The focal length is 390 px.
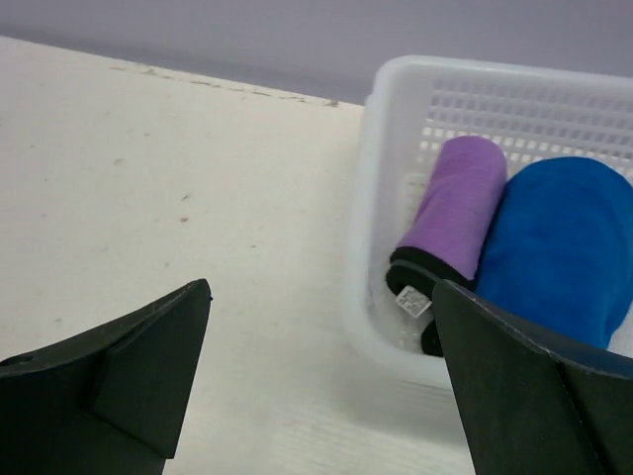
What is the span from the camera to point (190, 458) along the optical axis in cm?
24.8

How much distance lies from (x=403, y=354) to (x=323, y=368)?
0.103m

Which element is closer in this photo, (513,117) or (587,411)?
(587,411)

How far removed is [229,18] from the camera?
0.410 m

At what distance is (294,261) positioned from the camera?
333mm

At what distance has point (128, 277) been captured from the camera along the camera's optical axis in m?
0.321

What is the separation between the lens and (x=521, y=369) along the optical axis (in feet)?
0.277

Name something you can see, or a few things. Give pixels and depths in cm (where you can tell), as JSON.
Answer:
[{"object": "blue towel", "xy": [564, 248], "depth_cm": 24.7}, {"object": "table", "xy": [149, 178], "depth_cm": 38.3}, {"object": "white mesh basket", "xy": [381, 188]}, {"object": "purple towel", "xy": [457, 198], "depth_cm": 30.0}]

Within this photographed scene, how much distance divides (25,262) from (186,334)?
0.958 feet

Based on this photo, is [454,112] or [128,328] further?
[454,112]

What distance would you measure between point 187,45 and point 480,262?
0.406 meters

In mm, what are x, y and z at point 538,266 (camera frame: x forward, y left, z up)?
(245, -136, -15)

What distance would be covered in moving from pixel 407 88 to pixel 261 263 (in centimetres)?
18.7

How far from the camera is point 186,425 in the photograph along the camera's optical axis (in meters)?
0.260

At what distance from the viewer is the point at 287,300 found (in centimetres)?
31.3

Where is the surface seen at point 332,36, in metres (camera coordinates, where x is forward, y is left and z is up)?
(0.396, -0.009, 0.213)

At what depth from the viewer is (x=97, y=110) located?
440mm

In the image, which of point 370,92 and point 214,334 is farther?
point 370,92
